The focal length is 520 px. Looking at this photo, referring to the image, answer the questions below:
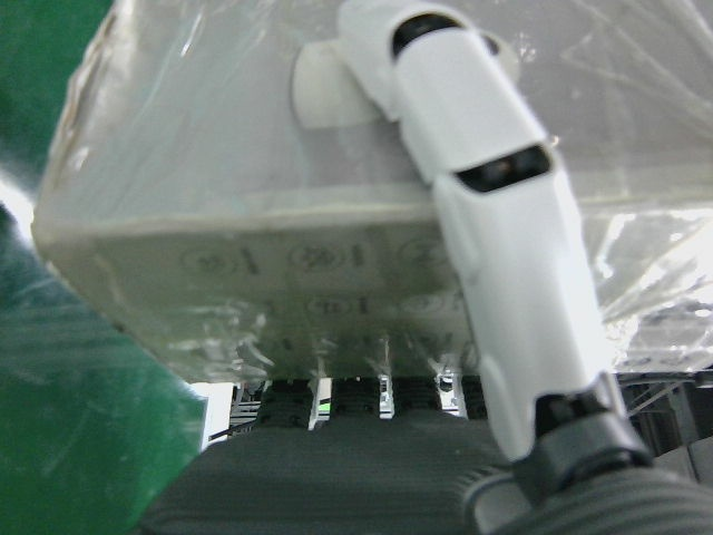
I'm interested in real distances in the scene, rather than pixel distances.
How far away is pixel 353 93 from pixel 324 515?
7.0 centimetres

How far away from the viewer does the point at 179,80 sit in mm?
95

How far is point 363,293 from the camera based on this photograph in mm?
95

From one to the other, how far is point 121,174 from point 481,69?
0.06 m

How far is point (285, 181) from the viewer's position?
8.0cm

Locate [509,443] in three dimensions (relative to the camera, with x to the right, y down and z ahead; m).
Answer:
(0.022, 0.025, 0.074)

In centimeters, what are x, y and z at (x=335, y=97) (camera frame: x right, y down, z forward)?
(-0.4, -3.0, 8.8)

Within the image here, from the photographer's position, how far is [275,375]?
5.14 inches

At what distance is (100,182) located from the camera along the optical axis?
0.08m

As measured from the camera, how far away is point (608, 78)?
89 millimetres

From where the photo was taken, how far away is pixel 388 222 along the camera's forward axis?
77mm

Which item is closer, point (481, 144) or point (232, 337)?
point (481, 144)

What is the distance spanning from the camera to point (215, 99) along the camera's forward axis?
9.1cm

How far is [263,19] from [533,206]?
6.7 cm

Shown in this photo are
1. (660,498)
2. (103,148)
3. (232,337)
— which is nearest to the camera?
(660,498)

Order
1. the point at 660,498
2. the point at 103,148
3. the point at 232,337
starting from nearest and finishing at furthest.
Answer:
the point at 660,498, the point at 103,148, the point at 232,337

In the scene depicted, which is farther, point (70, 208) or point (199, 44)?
point (199, 44)

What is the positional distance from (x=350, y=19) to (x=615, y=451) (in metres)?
0.08

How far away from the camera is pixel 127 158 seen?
84 mm

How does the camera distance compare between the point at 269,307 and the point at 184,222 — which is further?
the point at 269,307

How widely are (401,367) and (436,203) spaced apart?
6.2 cm

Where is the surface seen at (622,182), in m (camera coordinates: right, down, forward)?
(0.039, -0.013, 0.077)

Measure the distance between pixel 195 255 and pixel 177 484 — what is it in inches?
1.69
